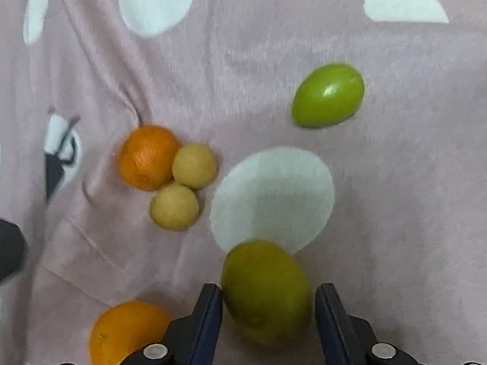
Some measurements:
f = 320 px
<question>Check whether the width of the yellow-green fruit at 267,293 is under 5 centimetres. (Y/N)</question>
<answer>Y.</answer>
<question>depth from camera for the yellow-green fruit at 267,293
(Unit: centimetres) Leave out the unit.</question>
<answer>10.1</answer>
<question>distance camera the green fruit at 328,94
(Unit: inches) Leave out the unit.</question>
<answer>6.3</answer>
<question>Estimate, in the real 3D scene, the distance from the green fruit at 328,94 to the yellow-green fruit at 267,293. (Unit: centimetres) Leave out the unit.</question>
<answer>11.2</answer>
